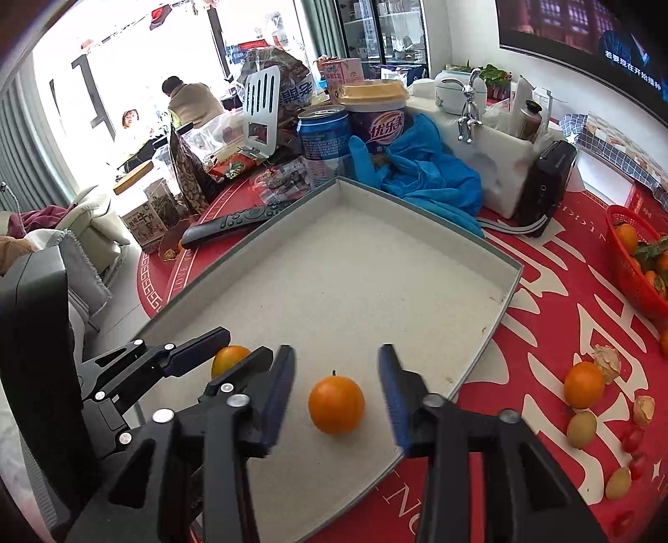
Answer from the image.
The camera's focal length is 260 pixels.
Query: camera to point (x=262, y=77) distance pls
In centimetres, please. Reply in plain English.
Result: Approximately 26.4 centimetres.
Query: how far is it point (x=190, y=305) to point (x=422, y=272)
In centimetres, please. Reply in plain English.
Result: 21.2 centimetres or so.
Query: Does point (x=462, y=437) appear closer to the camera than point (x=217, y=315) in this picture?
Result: yes
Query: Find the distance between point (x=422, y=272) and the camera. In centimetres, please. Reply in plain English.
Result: 21.3 centimetres or so.
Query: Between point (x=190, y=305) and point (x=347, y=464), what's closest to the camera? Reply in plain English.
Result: Point (x=347, y=464), it seems.
